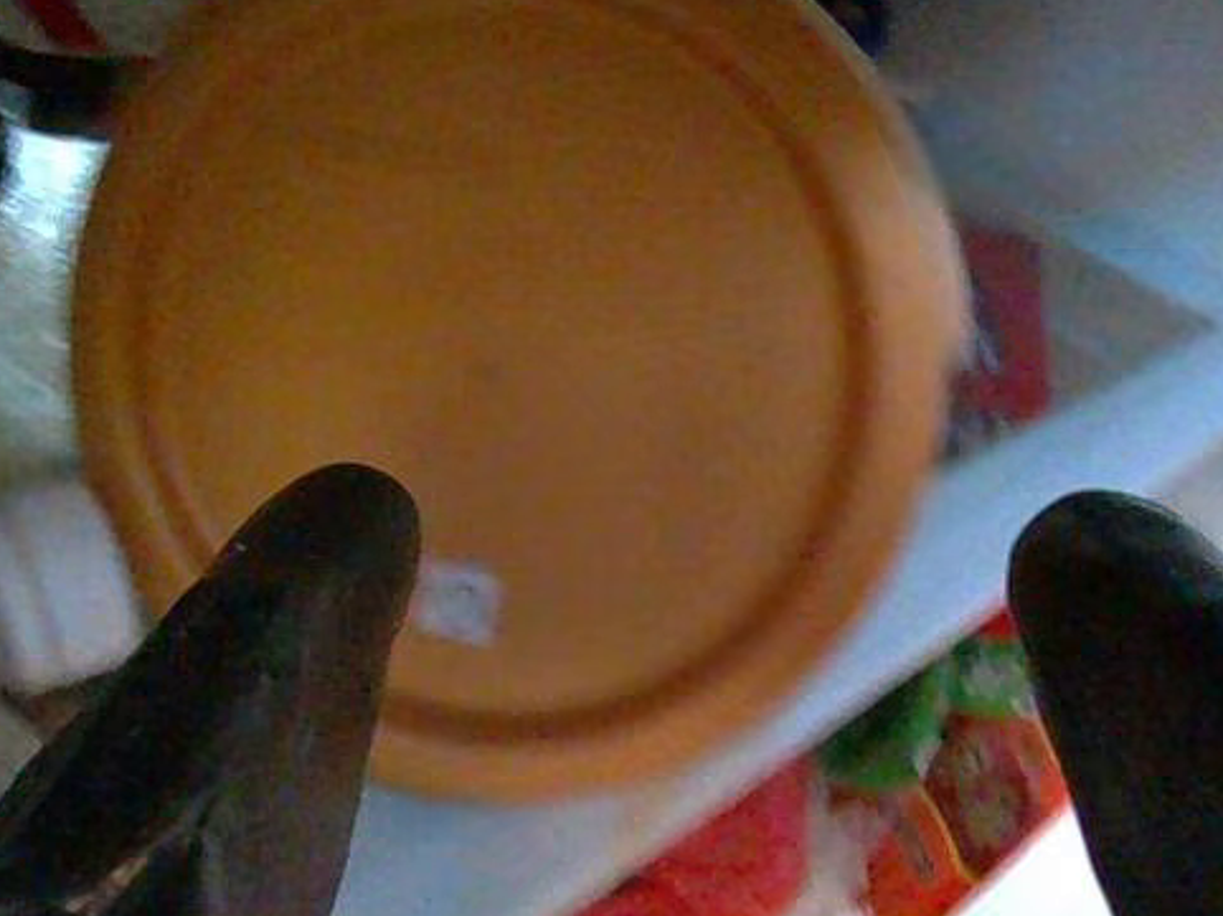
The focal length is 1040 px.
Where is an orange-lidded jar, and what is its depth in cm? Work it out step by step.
Location: (508, 315)
Endpoints: (154, 71), (871, 589)
Apparent size = sqrt((871 - 154)^2 + (589 - 71)^2) = 885 px
Actual size ≈ 12.2 cm
Depth = focal length * actual size / apparent size = 1040 * 12.2 / 885 = 14.3 cm
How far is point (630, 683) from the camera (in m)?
0.152
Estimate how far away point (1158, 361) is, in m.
0.330
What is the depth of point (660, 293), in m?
0.140
